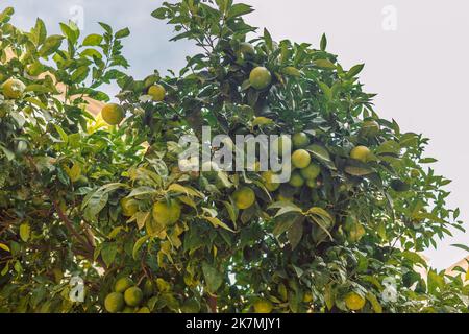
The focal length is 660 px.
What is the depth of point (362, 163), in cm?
187.6
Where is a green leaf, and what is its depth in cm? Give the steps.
Pixel: (284, 208)
Edge pixels: (267, 208), (300, 209)
Apparent size = sqrt((300 - 267)^2 + (209 - 208)^2) = 33 px
Actual size: about 8.7 cm
Distance = focal length * actual size / apparent size = 660 * 8.7 / 33 = 174.0 cm
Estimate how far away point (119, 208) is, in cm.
184.1
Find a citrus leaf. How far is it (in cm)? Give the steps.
Pixel: (212, 277)
Edge pixels: (205, 261), (216, 291)
Apparent size = sqrt((216 - 205)^2 + (291 - 261)^2) = 32 px
Actual size: about 9.0 cm
Distance = focal length * actual size / apparent size = 660 * 9.0 / 32 = 185.6 cm
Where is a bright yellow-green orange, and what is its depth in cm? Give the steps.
Pixel: (167, 212)
Edge pixels: (153, 215), (180, 208)
Apparent size = sqrt((180 - 153)^2 + (215 - 208)^2) = 28 px
Actual size: about 6.9 cm
Distance = focal length * actual size / apparent size = 660 * 6.9 / 28 = 162.6 cm
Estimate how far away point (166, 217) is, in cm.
161.8
